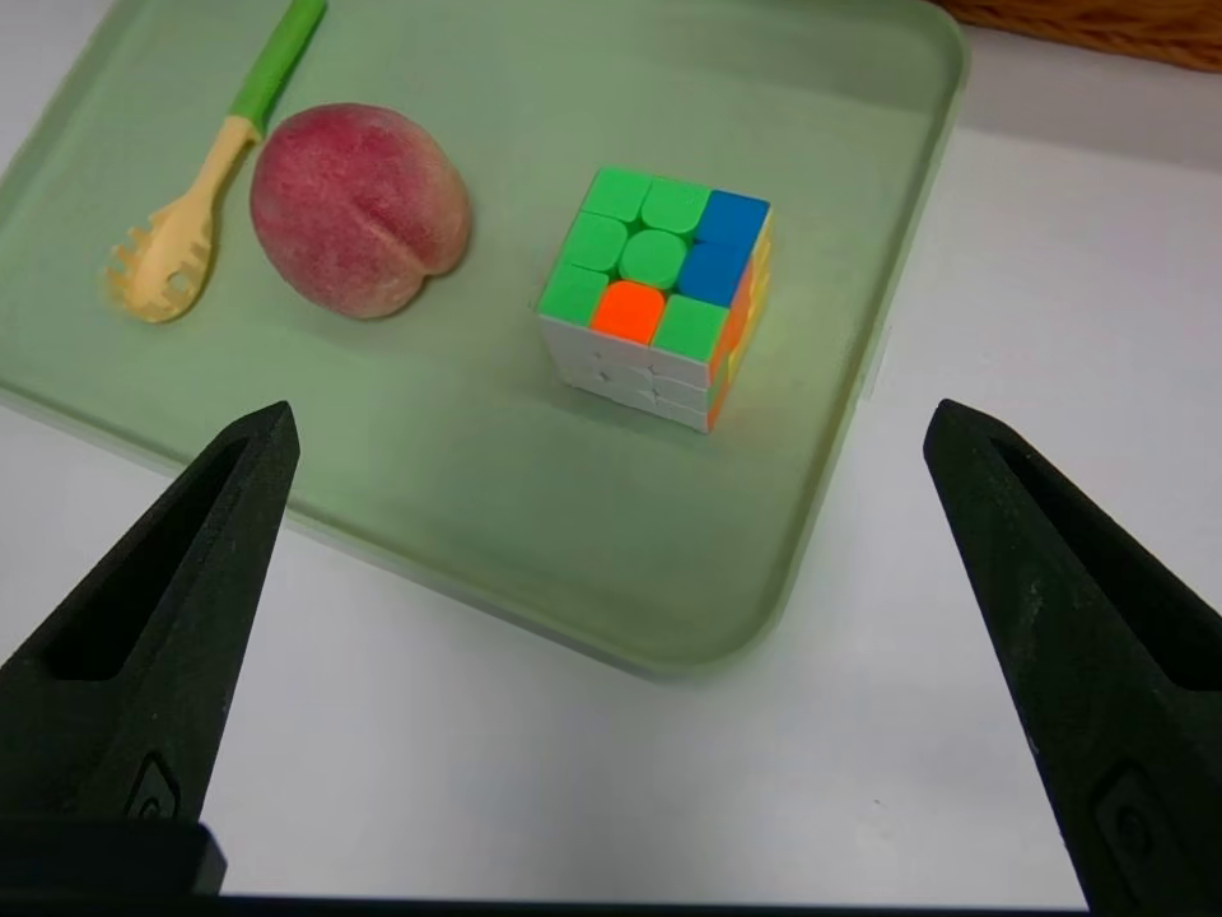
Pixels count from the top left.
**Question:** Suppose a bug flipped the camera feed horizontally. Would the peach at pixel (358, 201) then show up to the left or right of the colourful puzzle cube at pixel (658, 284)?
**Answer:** right

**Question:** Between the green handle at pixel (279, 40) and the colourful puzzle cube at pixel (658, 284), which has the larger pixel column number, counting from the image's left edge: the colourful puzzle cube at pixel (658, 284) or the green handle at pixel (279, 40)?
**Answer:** the colourful puzzle cube

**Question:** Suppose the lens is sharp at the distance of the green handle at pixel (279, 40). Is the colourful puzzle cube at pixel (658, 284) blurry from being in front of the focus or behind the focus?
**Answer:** in front of the focus

